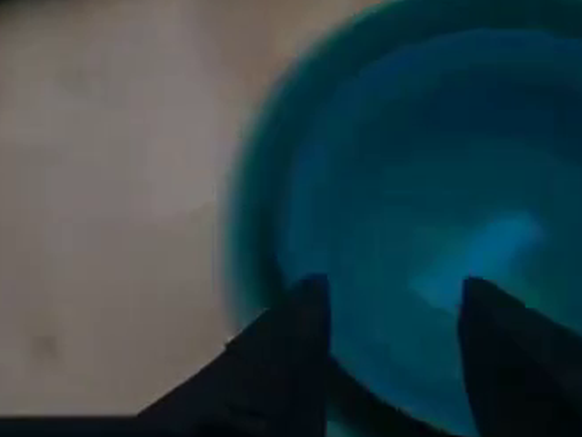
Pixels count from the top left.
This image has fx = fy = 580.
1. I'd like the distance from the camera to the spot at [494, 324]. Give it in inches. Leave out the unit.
3.2
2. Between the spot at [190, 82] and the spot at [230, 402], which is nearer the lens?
spot at [230, 402]
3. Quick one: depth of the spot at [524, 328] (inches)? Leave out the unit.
3.1
